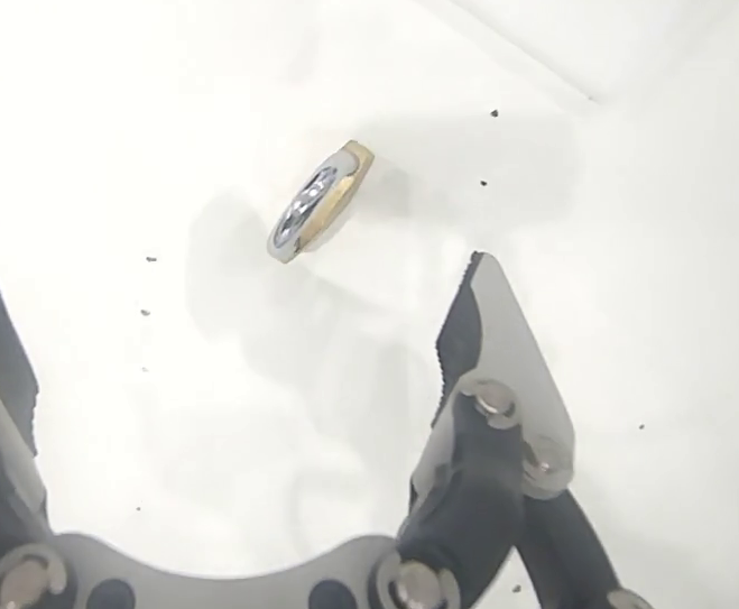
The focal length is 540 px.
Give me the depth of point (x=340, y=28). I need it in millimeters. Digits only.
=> 183
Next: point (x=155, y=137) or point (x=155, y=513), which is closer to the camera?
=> point (x=155, y=137)
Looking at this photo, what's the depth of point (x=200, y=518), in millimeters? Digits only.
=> 232
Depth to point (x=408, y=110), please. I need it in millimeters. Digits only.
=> 189
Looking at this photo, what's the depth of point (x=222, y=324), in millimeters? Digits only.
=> 212
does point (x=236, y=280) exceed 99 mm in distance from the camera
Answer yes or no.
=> Yes
